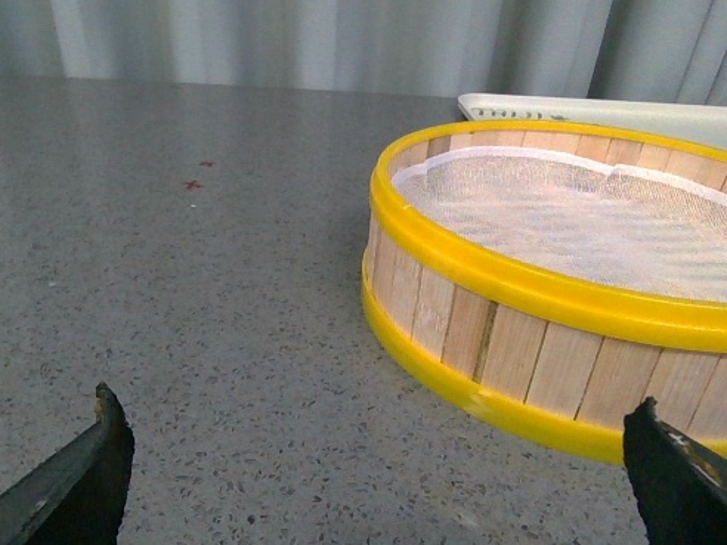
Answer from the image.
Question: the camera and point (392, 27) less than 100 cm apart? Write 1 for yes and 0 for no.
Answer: 1

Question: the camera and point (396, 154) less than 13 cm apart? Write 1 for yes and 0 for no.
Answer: 0

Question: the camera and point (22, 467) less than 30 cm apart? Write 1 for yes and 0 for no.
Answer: 1

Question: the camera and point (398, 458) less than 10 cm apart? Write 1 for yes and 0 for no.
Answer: 0

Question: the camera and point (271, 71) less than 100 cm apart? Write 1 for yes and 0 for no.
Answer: 1

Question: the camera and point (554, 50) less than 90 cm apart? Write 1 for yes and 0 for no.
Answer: 1

